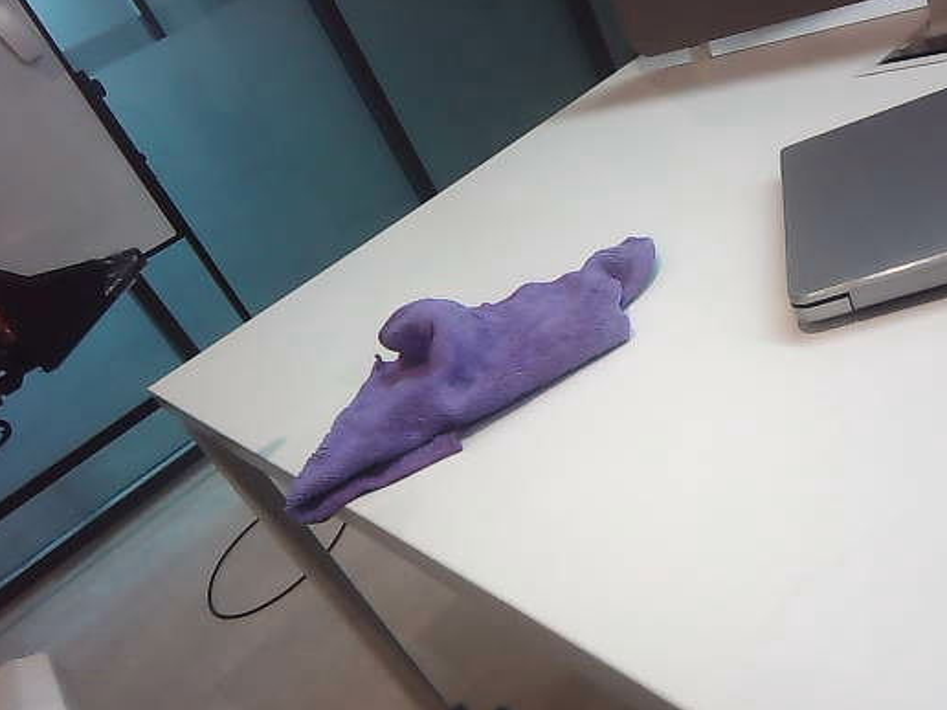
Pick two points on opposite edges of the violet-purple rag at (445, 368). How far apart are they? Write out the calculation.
True size: about 25.9 cm
Endpoints: (306, 460), (645, 237)
Size in the image = sqrt((645 - 306)^2 + (460 - 237)^2) = 406 px
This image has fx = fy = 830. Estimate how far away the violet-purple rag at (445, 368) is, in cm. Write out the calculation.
Distance from the camera = focal length * true size / size in the image = 830 * 25.9 / 406 = 52.9 cm
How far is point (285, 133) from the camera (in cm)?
309.9
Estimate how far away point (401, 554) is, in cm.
43.9
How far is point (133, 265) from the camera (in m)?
0.464
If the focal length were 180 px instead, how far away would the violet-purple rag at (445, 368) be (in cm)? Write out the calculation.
Distance from the camera = focal length * true size / size in the image = 180 * 25.9 / 406 = 11.5 cm
